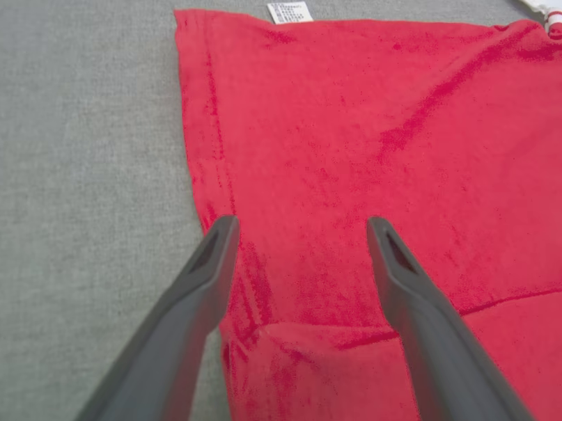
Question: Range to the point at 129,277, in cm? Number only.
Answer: 14.1

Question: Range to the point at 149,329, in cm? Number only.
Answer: 7.0

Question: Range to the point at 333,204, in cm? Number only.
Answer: 15.7

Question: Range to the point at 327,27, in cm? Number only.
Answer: 20.5

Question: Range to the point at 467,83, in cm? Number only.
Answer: 19.6

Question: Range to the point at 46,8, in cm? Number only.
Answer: 20.4

